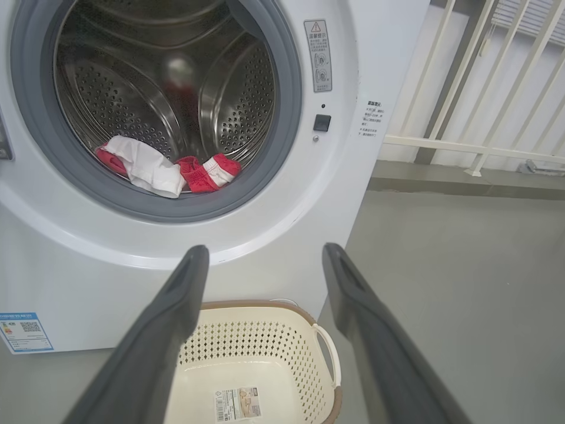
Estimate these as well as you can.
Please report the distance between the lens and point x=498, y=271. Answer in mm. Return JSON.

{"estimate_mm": 1047}

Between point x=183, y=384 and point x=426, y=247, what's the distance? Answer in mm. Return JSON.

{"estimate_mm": 971}

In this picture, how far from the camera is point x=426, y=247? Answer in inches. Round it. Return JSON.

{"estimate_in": 44}

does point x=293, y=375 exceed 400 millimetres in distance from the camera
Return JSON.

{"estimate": true}

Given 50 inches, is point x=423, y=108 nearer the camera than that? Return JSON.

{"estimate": false}

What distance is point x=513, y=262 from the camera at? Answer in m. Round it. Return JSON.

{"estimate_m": 1.12}

